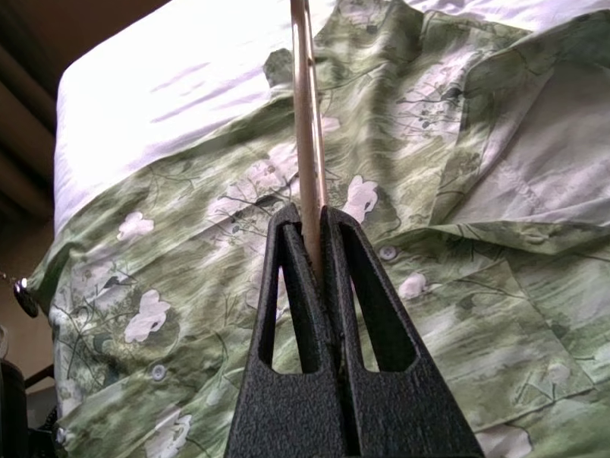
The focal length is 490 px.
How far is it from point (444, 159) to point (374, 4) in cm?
25.7

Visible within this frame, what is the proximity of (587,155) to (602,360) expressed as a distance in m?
0.169

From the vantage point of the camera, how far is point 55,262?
0.523 meters

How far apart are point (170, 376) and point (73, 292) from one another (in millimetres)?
172

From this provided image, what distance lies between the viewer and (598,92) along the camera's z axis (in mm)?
424

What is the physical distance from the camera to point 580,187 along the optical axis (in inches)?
14.86

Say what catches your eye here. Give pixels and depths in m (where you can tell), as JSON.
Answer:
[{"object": "hanger wire", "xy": [306, 117]}, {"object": "shirt", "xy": [473, 268], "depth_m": 0.360}]

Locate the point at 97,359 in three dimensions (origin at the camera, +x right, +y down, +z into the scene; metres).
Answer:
(-0.182, 0.114, 0.415)

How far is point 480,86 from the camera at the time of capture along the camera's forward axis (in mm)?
426

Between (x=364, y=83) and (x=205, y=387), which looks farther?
(x=364, y=83)

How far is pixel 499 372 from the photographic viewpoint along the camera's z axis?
31.4cm

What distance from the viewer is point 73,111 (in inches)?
27.54

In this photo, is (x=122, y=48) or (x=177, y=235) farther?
(x=122, y=48)

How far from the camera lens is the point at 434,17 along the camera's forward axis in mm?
526

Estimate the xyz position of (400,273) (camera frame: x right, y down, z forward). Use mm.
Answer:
(71, 33, 374)

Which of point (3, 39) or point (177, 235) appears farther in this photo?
point (3, 39)

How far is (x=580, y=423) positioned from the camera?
0.282 metres

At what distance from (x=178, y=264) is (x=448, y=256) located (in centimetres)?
23.7
